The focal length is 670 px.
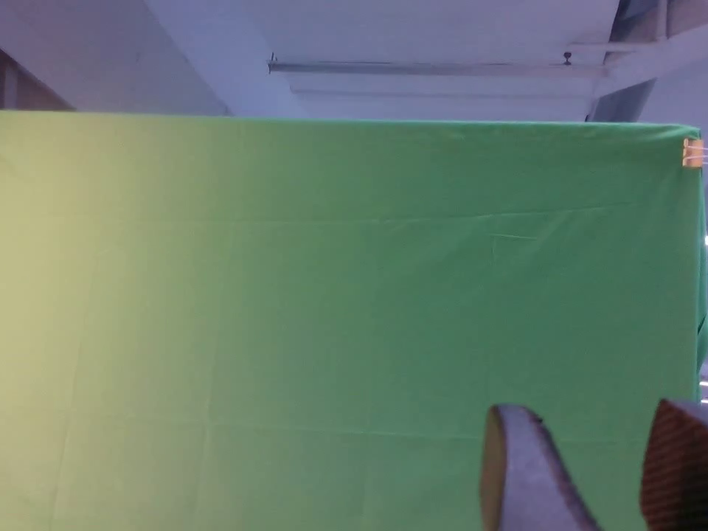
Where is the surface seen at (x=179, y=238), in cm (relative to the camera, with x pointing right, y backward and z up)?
(-21.5, -82.5, 3.3)

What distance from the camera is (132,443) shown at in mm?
769

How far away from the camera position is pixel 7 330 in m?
0.84

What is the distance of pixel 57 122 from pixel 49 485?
0.47 m

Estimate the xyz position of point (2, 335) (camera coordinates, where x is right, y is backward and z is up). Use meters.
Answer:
(-0.440, -0.839, -0.088)

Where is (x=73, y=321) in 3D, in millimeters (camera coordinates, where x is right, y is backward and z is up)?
(-346, -824, -69)

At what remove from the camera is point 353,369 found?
74.3cm

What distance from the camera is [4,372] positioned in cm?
82.5

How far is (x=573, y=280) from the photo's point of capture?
71.9 centimetres

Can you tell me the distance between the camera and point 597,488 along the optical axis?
0.67 m

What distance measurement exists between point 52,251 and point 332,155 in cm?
37.8

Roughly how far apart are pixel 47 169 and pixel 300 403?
46.8 cm

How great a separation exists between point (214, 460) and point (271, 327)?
0.528ft

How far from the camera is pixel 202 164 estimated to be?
84.5 centimetres

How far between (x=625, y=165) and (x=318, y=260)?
0.35 meters

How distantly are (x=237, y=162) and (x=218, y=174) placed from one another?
2.7cm

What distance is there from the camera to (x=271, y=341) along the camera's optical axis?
76.8 cm

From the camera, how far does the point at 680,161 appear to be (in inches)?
28.51
